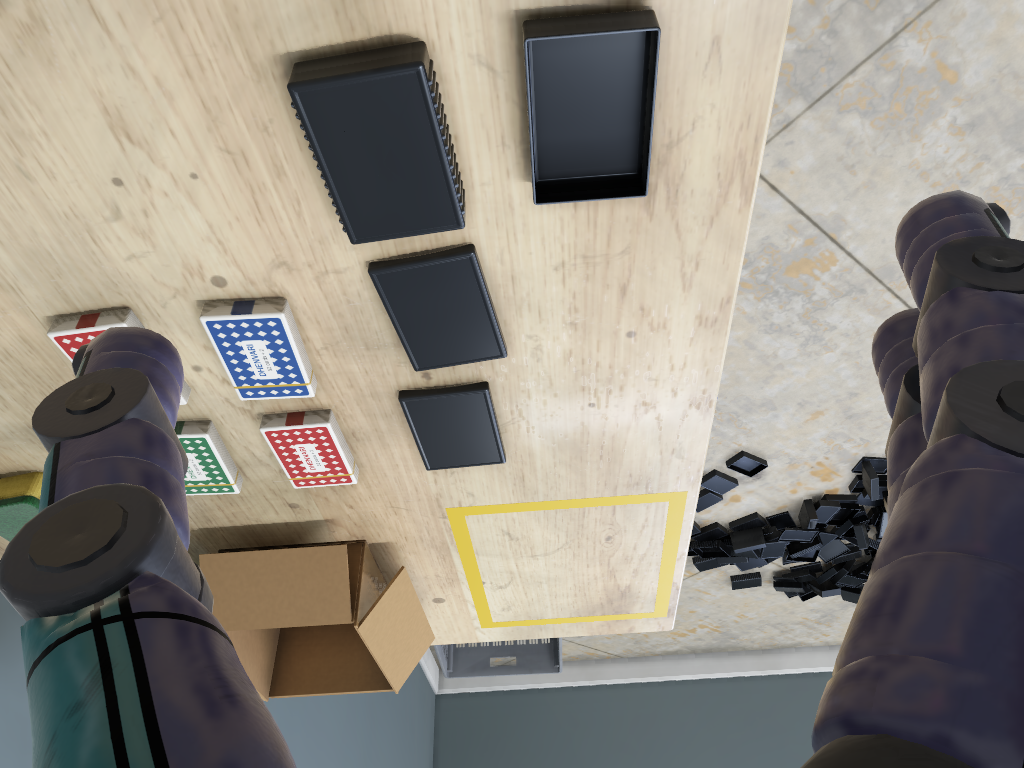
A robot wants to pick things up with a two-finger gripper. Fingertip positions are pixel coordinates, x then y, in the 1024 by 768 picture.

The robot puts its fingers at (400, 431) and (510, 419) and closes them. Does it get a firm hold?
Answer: Yes

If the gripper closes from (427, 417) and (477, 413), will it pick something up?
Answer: No

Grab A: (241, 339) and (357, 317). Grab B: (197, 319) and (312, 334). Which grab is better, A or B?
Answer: B

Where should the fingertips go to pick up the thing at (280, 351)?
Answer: [[208, 349], [319, 344]]

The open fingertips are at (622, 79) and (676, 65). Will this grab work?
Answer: Yes

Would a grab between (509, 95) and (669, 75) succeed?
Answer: Yes

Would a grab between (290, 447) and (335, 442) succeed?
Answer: No

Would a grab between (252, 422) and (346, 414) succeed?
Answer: Yes

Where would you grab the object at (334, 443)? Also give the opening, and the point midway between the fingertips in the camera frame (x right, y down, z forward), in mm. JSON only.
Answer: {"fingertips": [[266, 448], [359, 441]], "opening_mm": 78, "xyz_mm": [-163, 50, 622]}

